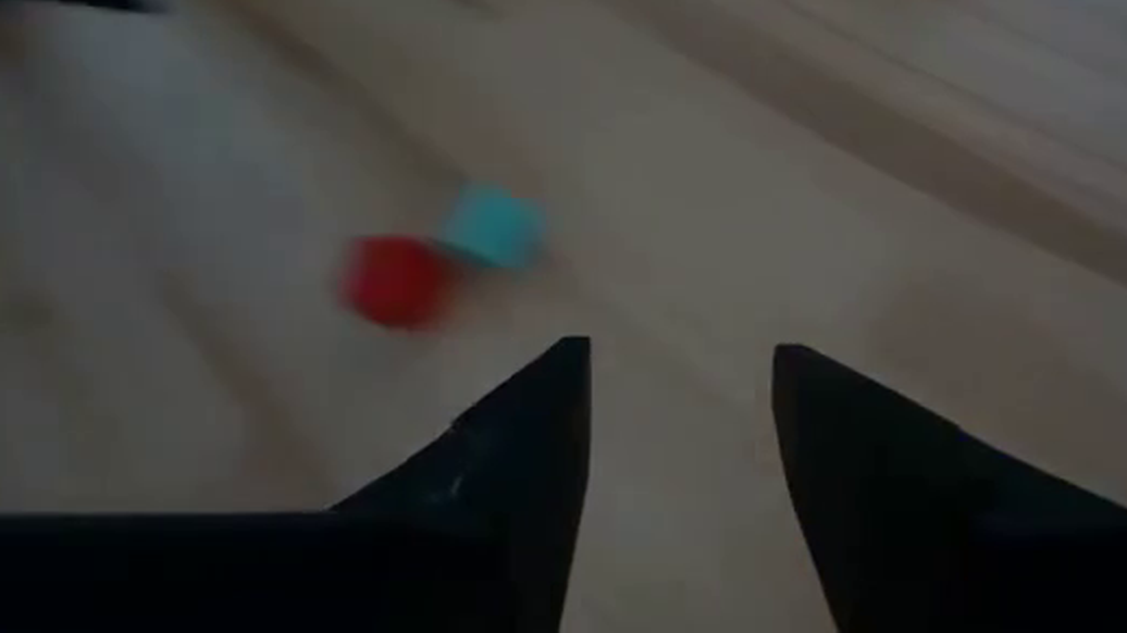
From the image, the width of the red block located at [401, 270] is estimated at 4.1cm.
Width-wise, the light blue block located at [492, 231] comes in at 3.8cm.
The actual distance between the red block located at [401, 270] and the light blue block located at [492, 231] is close to 4.1cm.
